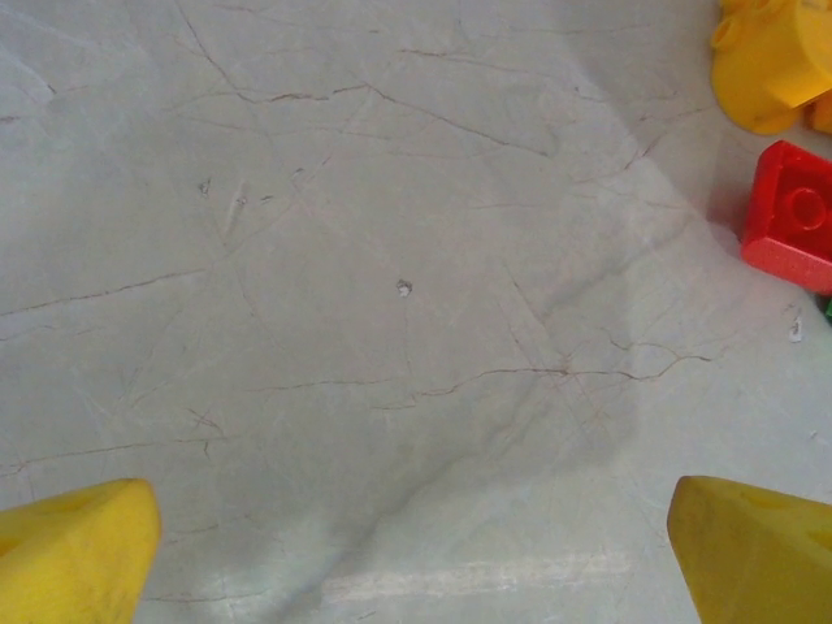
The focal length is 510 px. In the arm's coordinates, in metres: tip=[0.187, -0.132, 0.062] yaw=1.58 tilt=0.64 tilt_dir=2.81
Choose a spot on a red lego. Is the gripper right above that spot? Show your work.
Red lego: at (792, 215)
Where the gripper would land: (369, 468)
Gap right in the image ≈ 0.123 m
Gap up in the image ≈ 0.071 m
Image right, in the arm's axes = (cos(yaw), sin(yaw)) = (cos(1.58), sin(1.58)) = (-0.009, 1.000)
Image up, in the arm's axes = (-sin(yaw), cos(yaw)) = (-1.000, -0.009)
Move = gap right * image right + gap up * image up = 0.123 * (-0.009, 1.000) + 0.071 * (-1.000, -0.009) = (-0.072, 0.122) m
Goal = tip + move = (0.187, -0.132) + (-0.072, 0.122) = (0.115, -0.010) m
Distance to move = sqrt((-0.072)^2 + 0.122^2) = 0.142 m
Lined up (within 0.02 m)? 0.142 >= 0.02, so no
